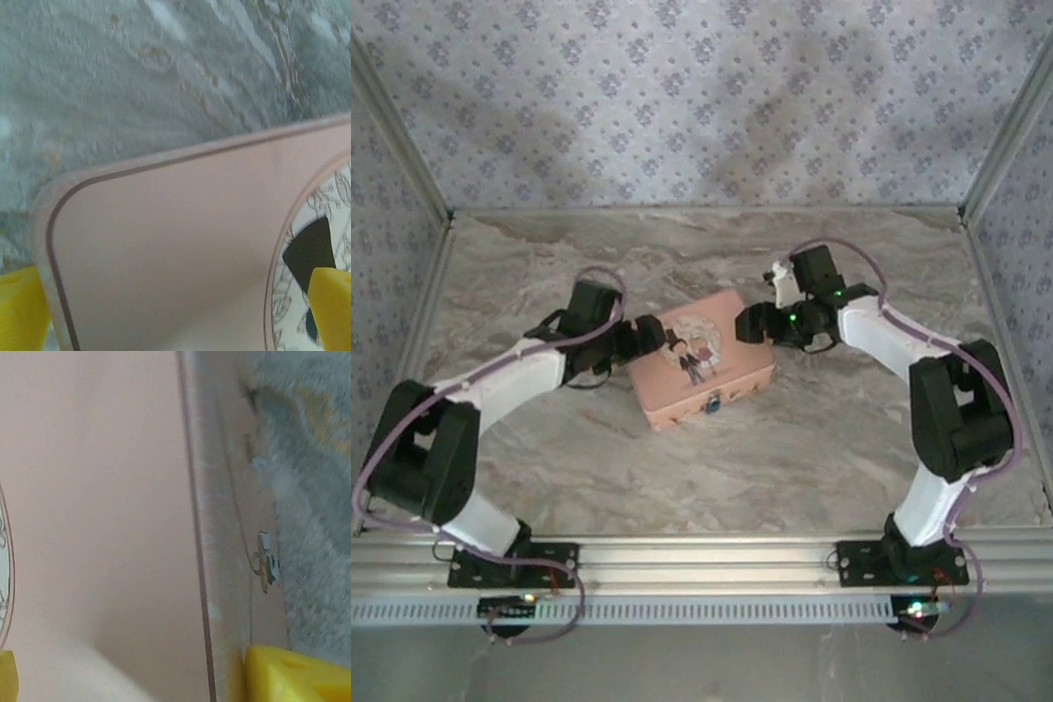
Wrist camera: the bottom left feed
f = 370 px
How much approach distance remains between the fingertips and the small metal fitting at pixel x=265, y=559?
Around 4.6cm to go.

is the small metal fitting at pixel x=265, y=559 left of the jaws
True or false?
False

